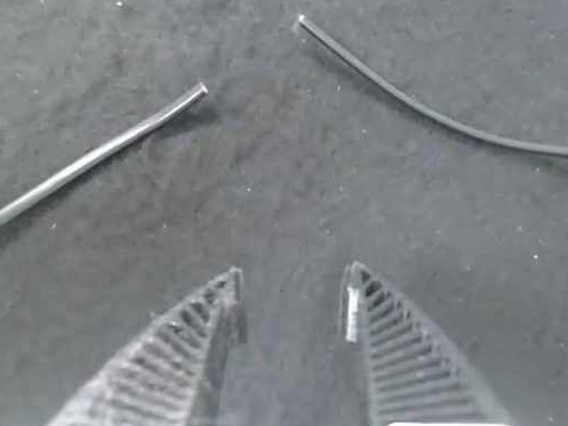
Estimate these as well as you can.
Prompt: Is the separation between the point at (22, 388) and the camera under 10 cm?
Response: Nope

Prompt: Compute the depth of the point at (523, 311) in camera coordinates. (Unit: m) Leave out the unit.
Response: 0.159

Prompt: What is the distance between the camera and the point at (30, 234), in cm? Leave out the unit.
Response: 16.9

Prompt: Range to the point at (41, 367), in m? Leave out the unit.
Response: 0.160

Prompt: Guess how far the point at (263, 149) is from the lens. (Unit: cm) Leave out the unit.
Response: 17.3

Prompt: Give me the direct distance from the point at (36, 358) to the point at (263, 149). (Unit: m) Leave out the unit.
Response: 0.098

